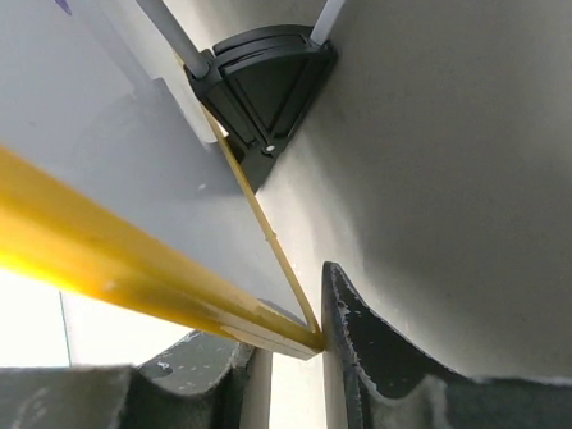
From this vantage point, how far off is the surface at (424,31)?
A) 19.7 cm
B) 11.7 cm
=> B
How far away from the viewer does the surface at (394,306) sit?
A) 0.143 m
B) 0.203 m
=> A
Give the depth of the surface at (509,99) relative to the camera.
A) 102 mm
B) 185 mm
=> A
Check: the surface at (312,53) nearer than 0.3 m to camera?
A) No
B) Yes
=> B
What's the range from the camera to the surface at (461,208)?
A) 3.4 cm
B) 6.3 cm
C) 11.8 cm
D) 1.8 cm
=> C
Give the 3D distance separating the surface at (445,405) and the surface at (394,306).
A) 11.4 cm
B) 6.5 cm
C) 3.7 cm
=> A
